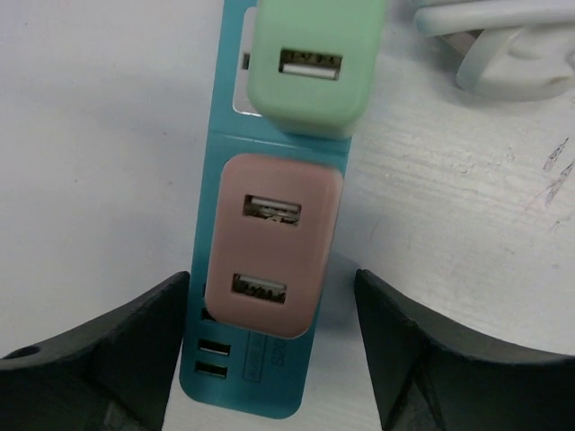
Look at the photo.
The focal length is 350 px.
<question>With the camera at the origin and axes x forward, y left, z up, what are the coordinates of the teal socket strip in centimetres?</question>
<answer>(13.1, 2.1, -5.6)</answer>
